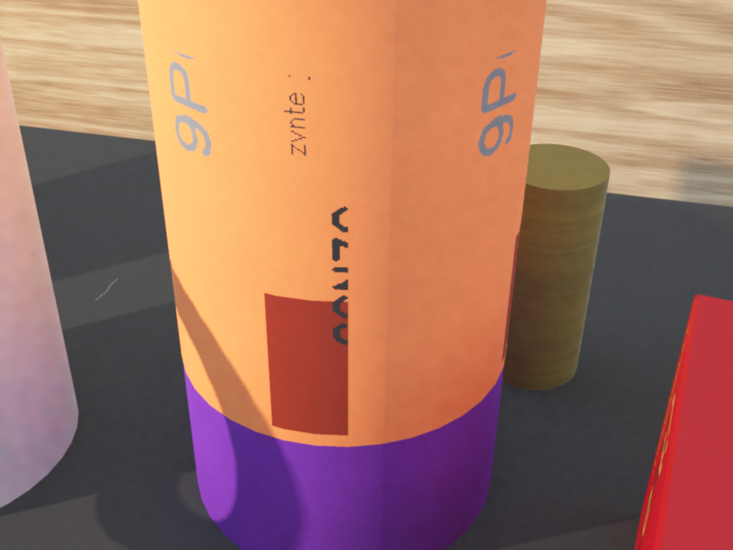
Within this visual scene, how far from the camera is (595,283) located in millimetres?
310

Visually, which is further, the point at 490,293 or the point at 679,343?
the point at 679,343

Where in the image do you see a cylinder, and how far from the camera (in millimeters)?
(554, 264), 239 millimeters

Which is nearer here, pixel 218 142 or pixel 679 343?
pixel 218 142

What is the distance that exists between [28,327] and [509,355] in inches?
5.07

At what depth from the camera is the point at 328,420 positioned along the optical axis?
18.0 cm

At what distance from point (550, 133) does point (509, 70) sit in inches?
18.84

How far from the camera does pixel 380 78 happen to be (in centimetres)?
14.3

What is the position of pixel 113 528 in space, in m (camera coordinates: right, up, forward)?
(-0.060, -0.060, 0.217)

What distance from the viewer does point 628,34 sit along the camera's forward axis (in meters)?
0.57

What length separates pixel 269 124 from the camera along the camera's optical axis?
5.82 inches

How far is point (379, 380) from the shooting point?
175 millimetres

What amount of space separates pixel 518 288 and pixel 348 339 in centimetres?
8.9

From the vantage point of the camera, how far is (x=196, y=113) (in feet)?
0.51

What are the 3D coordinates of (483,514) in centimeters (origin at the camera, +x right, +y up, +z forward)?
(2.9, -5.8, 22.1)

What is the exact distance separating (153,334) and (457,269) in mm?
142

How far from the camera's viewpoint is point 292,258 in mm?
161

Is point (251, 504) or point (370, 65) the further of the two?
point (251, 504)
